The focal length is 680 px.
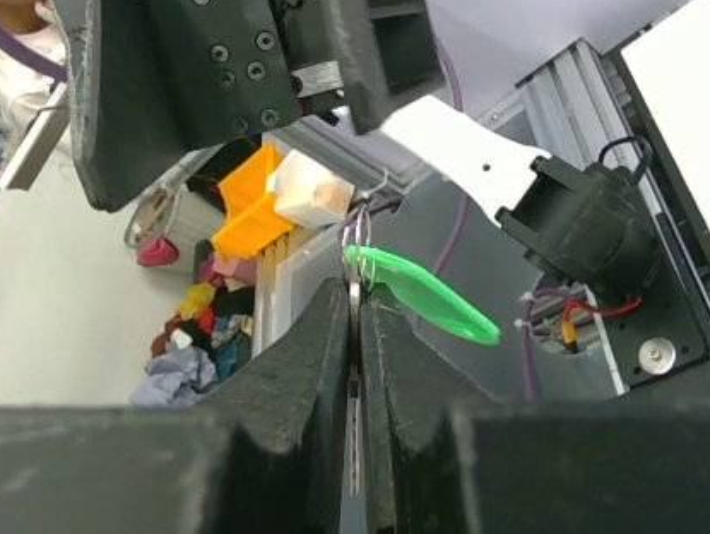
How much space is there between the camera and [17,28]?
4.680 ft

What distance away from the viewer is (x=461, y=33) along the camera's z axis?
714 mm

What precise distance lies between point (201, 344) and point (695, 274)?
217.9 centimetres

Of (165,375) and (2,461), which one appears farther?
(165,375)

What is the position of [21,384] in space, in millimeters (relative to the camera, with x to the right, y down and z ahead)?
(-1066, 372, 2199)

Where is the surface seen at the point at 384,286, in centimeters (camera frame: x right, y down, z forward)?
(0.6, 0.4, 13.8)

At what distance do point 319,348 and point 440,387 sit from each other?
0.073 feet

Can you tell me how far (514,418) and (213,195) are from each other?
2705 millimetres

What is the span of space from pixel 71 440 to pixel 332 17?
0.128 m

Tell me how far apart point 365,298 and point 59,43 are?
4.916ft

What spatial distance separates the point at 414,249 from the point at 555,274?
317 millimetres

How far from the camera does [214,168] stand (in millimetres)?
1435

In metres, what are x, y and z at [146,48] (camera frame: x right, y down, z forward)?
(-0.060, -0.063, 0.190)

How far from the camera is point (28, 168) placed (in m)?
0.891

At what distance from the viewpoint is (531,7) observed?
27.16 inches

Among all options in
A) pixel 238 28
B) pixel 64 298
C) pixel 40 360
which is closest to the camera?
pixel 238 28

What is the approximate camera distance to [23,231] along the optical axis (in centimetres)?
245.3

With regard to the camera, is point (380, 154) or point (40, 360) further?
point (40, 360)

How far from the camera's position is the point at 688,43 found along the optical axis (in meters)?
0.622

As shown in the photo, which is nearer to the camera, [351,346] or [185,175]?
[351,346]

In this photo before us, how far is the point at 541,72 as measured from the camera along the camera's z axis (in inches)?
29.58

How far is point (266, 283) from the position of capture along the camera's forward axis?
3.362 feet

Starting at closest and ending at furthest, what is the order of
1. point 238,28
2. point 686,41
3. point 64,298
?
point 238,28 < point 686,41 < point 64,298
